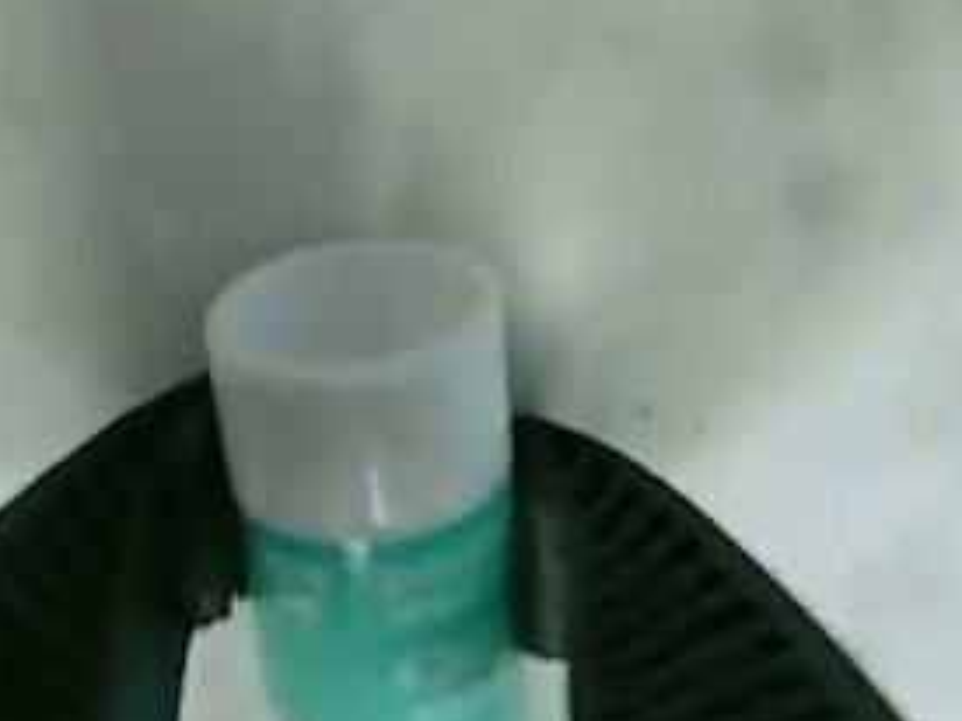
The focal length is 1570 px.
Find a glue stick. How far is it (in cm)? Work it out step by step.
Position in the image: (358, 355)
Edges: (260, 643), (508, 625)
Size in pixels = sqrt((508 - 260)^2 + (643 - 625)^2) = 249 px
Real size: about 1.9 cm
Depth = focal length * real size / size in pixels = 1570 * 1.9 / 249 = 12.0 cm
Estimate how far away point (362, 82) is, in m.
0.124
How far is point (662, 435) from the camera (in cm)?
13.8
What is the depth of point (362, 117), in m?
0.125
